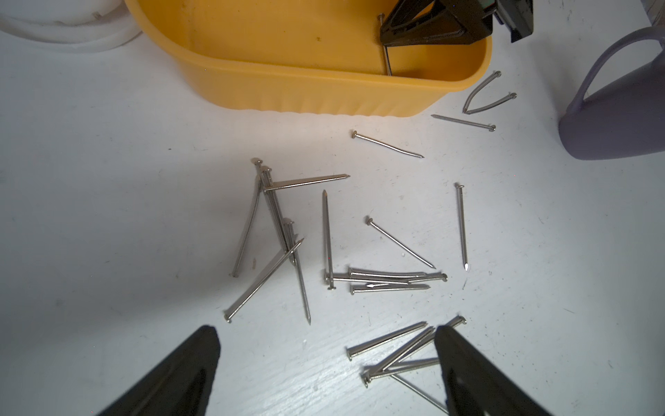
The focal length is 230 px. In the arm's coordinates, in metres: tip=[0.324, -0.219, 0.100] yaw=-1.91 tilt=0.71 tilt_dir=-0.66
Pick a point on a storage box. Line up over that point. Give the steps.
Storage box: pixel (324, 94)
Where the gripper would land: (299, 297)
Error right in the picture ≈ 0.008 m
Error up in the picture ≈ 0.136 m
Picture right, in the arm's axes = (cos(yaw), sin(yaw)) = (cos(-1.91), sin(-1.91)) = (-0.333, -0.943)
Picture up, in the arm's axes = (-sin(yaw), cos(yaw)) = (0.943, -0.333)
Move = error right * picture right + error up * picture up = 0.008 * (-0.333, -0.943) + 0.136 * (0.943, -0.333) = (0.126, -0.053) m
New position = tip + move = (0.324, -0.219) + (0.126, -0.053) = (0.450, -0.272) m
Length of the move = sqrt(0.126^2 + (-0.053)^2) = 0.137 m
Lined up before moving (within 0.02 m)? 0.137 >= 0.02, so no
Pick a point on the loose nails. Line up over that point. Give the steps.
Loose nails: pixel (389, 279)
Where the gripper would land: (299, 297)
Error right in the picture ≈ 0.074 m
Error up in the picture ≈ 0.011 m
Picture right, in the arm's axes = (cos(yaw), sin(yaw)) = (cos(-1.91), sin(-1.91)) = (-0.333, -0.943)
Picture up, in the arm's axes = (-sin(yaw), cos(yaw)) = (0.943, -0.333)
Move = error right * picture right + error up * picture up = 0.074 * (-0.333, -0.943) + 0.011 * (0.943, -0.333) = (-0.014, -0.073) m
New position = tip + move = (0.324, -0.219) + (-0.014, -0.073) = (0.310, -0.292) m
Length of the move = sqrt((-0.014)^2 + (-0.073)^2) = 0.074 m
Lined up before moving (within 0.02 m)? 0.074 >= 0.02, so no
